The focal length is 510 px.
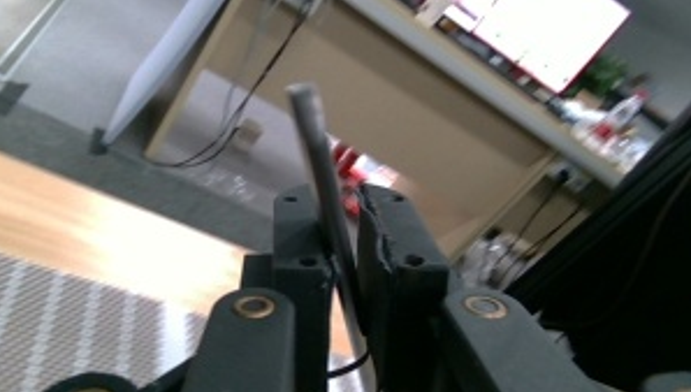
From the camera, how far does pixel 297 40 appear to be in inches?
52.20

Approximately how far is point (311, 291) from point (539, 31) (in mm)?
2013

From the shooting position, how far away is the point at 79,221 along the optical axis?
0.189 metres

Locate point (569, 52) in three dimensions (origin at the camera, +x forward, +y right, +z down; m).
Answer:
(1.897, 0.796, -0.516)

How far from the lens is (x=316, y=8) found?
1282 millimetres

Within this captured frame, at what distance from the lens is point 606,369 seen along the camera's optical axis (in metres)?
1.405

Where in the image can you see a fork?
(321, 172)

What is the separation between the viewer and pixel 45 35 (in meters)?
1.593

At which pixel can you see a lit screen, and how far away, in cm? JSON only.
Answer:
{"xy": [546, 22], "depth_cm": 185.4}

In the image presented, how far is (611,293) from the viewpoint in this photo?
1434 mm

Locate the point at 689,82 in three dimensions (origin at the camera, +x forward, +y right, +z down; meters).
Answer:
(4.531, 2.872, -0.954)

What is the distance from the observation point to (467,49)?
5.740 ft

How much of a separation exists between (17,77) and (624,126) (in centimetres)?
191.9

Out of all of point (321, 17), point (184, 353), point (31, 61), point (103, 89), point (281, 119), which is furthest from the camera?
point (281, 119)

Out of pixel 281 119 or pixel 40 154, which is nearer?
pixel 40 154

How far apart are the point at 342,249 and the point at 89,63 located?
183.7cm

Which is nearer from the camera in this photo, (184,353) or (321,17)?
(184,353)

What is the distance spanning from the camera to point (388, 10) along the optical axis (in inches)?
52.46

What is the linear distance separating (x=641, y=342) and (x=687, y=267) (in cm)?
21.7
